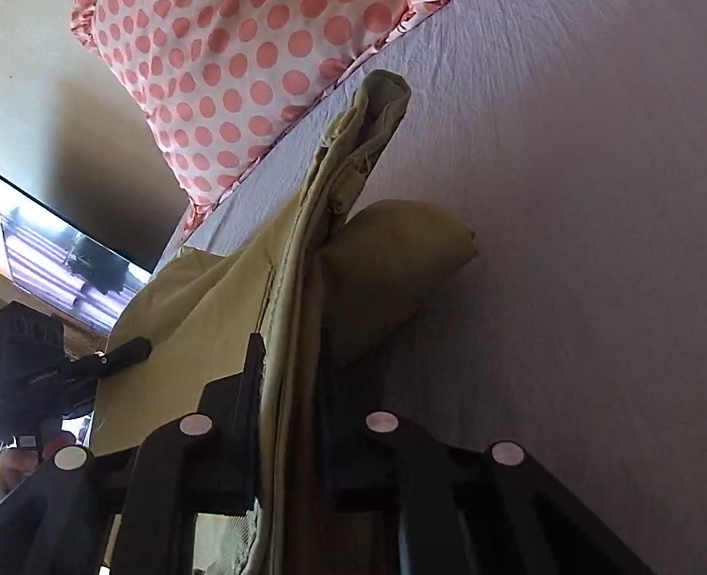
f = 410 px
What's the camera's distance to the surface at <559, 249>?
(A) 39.4cm
(B) 11.6cm
(C) 21.4cm
(D) 6.3cm
B
Depth of the surface at <582, 137> from the viewer?
(A) 5.6cm
(B) 12.2cm
(C) 2.6cm
B
Pick the farther one: the surface at <376, 191> or the surface at <336, 70>.
(A) the surface at <336, 70>
(B) the surface at <376, 191>
A
What distance is the surface at <477, 125> from the camera at?
(A) 28.4cm
(B) 17.3cm
(C) 10.6cm
(D) 6.5cm
B
How far is the surface at <120, 217> to the surface at <582, 137>?
(A) 258.8cm
(B) 538.9cm
(C) 124.3cm
C
Compare the depth of the surface at <120, 217> and the surface at <65, 522>; which is closer to the camera?
(A) the surface at <120, 217>
(B) the surface at <65, 522>
B
